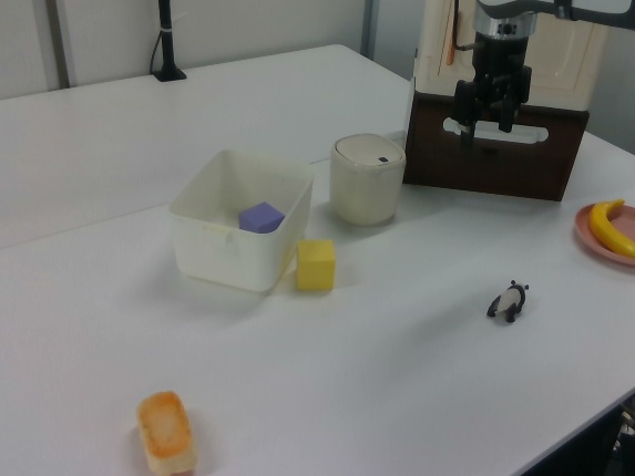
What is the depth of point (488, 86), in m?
0.975
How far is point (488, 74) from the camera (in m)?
0.965
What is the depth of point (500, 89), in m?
0.981
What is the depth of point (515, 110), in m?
1.052
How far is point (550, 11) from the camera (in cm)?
74.0
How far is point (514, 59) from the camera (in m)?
0.945
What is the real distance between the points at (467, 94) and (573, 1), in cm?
26.0
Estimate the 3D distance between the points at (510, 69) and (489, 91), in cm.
4.6
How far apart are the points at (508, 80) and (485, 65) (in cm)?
6.0
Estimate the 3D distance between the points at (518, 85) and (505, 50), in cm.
11.9
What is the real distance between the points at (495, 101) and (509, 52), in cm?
8.7
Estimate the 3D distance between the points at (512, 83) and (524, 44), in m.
0.068
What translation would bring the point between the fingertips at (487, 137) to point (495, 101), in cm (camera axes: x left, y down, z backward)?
-0.4, -4.9, 4.4
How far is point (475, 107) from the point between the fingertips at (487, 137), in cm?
7.5
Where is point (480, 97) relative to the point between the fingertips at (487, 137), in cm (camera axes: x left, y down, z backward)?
2.0, -5.3, 5.4
